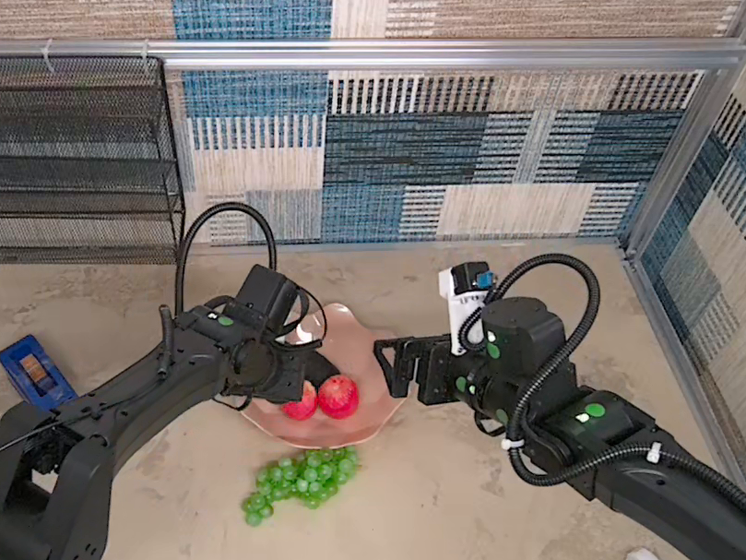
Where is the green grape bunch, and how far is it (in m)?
(309, 477), 0.900 m
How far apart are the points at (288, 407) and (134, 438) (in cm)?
43.2
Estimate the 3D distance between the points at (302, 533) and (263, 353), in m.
0.32
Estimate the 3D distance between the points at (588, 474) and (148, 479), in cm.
59.2
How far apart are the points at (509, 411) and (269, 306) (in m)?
0.26
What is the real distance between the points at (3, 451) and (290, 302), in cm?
36.3
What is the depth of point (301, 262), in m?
1.22
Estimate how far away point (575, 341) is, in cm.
59.7
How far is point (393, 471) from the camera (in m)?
0.96
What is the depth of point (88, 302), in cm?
116.9
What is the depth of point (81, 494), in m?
0.49
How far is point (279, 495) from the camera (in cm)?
91.4
